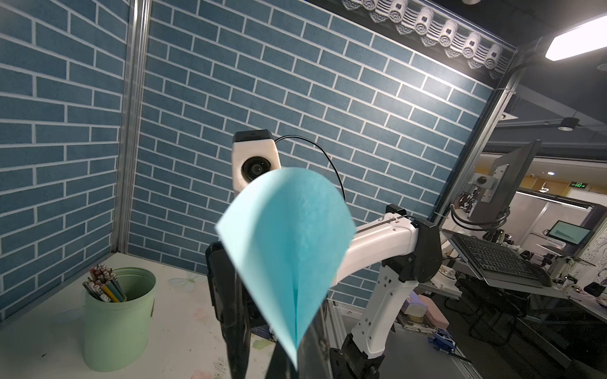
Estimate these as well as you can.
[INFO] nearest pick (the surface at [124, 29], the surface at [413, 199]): The surface at [124, 29]
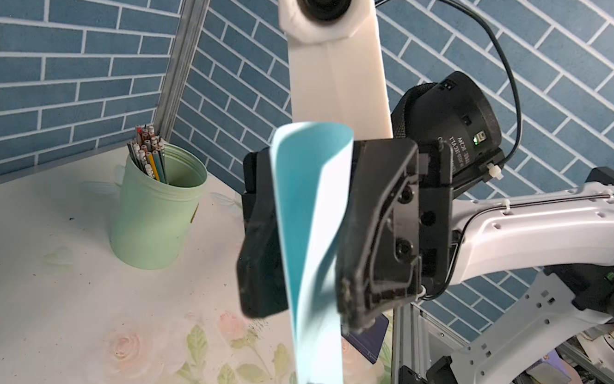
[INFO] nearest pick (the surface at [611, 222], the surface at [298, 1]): The surface at [298, 1]
